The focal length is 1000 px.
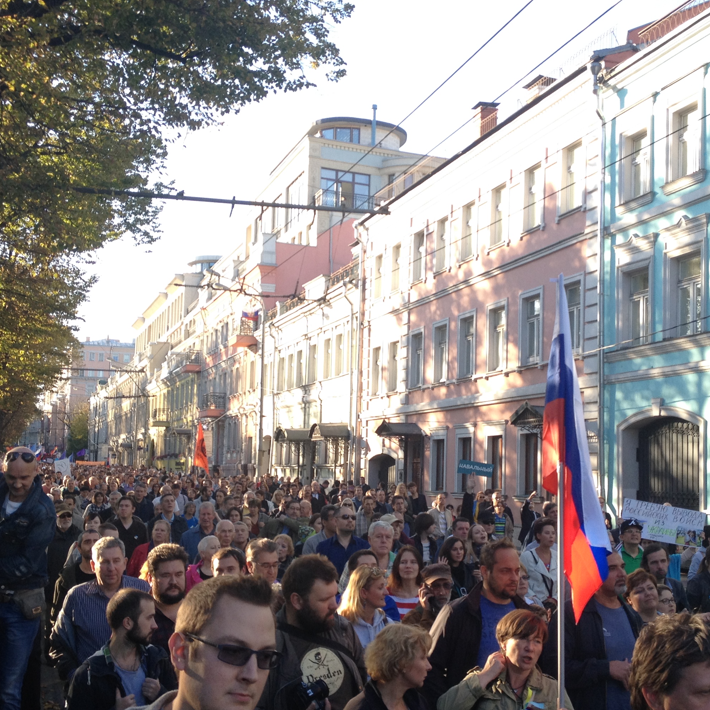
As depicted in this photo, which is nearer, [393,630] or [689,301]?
[393,630]

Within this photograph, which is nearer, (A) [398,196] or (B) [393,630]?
(B) [393,630]

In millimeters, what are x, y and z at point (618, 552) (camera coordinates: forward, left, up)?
(7419, -1968, -1476)

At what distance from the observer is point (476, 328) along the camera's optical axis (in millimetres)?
29410

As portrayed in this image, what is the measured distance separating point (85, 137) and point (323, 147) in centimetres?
3808

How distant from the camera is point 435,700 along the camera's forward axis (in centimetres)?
537

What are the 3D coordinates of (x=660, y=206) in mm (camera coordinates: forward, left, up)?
(20835, -6386, 3104)

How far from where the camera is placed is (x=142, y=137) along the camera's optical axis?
1553 cm

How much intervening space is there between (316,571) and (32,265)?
63.8 feet

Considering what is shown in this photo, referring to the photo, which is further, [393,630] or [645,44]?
[645,44]

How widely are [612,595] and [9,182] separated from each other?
35.0ft

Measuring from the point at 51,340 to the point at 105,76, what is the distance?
49.1ft

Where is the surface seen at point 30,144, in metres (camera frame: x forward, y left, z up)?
(15.08, 4.79, 3.11)

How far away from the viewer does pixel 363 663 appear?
5202 millimetres

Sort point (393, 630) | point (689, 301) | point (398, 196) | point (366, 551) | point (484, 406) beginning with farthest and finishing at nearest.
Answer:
point (398, 196) > point (484, 406) > point (689, 301) > point (366, 551) > point (393, 630)

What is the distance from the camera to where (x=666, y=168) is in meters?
20.8

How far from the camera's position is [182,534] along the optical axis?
12.1 meters

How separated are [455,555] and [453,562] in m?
0.12

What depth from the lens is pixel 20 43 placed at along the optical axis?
40.6 ft

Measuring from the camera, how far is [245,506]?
620 inches

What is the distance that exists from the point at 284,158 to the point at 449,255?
27798mm

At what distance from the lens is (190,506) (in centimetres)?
1714

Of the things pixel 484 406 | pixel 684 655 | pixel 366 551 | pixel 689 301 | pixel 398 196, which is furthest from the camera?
pixel 398 196
